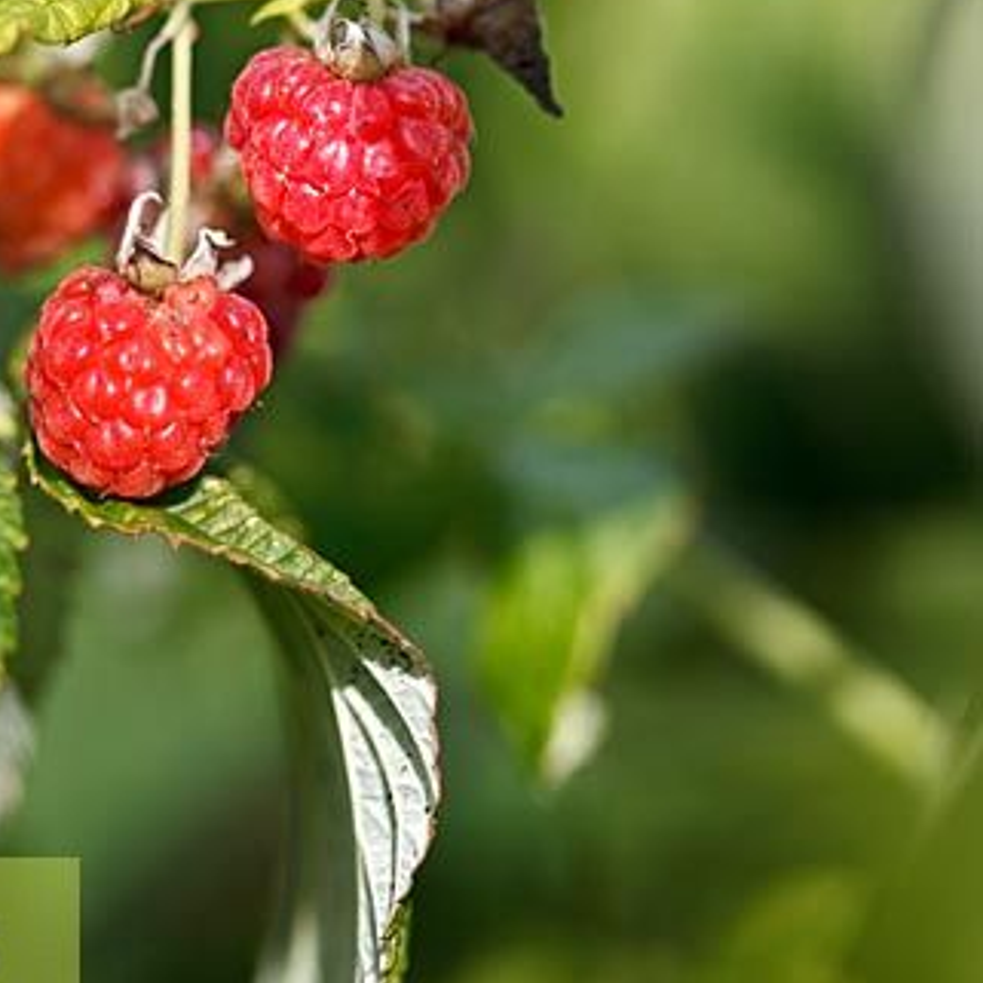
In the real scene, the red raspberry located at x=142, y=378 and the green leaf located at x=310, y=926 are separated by 2 inches, point to point.
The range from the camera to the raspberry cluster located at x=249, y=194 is 12 inches.
